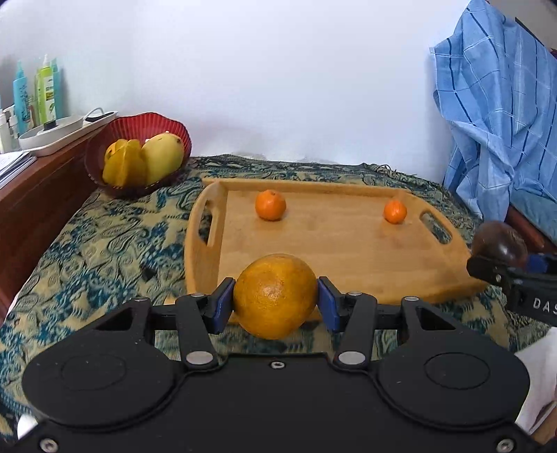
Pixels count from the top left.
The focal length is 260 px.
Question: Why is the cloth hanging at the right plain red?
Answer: The cloth hanging at the right is not plain red; it is blue with a checked pattern.

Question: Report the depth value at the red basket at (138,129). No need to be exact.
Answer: approximately 49 cm

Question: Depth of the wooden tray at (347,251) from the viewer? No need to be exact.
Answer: approximately 31 cm

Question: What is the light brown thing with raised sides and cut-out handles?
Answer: It is a wooden tray.

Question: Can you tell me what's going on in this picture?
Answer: A black gripper holds a round orange object in front of a wooden tray with two small orange items on it, on a table with a floral cloth, with a red bowl of yellow fruit and a blue cloth nearby.

